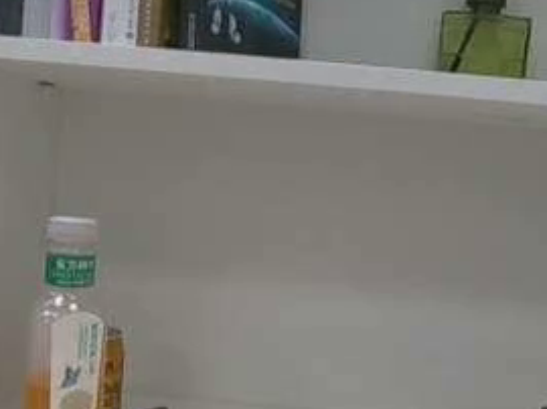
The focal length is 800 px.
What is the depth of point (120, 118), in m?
0.847
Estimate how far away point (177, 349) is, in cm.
86.7
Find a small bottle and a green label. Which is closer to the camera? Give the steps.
Small bottle: at (481, 41), depth ≈ 78.8 cm
Green label: at (65, 270), depth ≈ 64.7 cm
Depths: 64.7 < 78.8
Closer: green label
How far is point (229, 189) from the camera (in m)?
0.848
